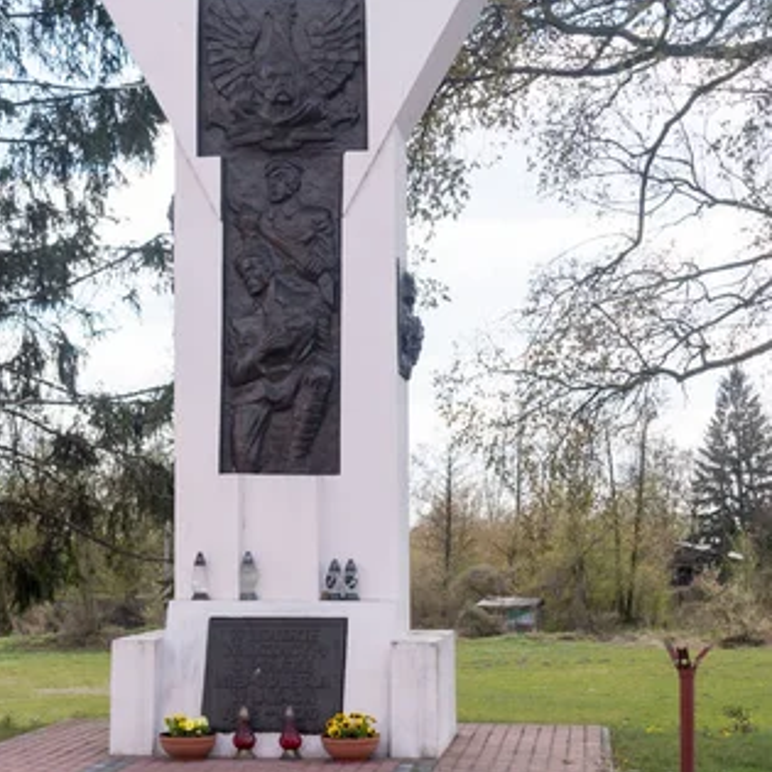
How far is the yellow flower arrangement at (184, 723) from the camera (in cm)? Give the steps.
Edge pixels: (164, 729), (211, 729)
Real span ≈ 31.6 cm
Apparent span = 211 - 164 = 47 px
Focal length ≈ 1740 px
Distance = focal length · real span / apparent span = 1740 · 31.6 / 47 = 1169.9 cm
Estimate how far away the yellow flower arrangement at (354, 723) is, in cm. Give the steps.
Edge pixels: (325, 725), (376, 726)
Real span ≈ 33.2 cm
Apparent span = √((376 - 325)² + (726 - 725)²) = 51 px
Distance = focal length · real span / apparent span = 1740 · 33.2 / 51 = 1132.7 cm
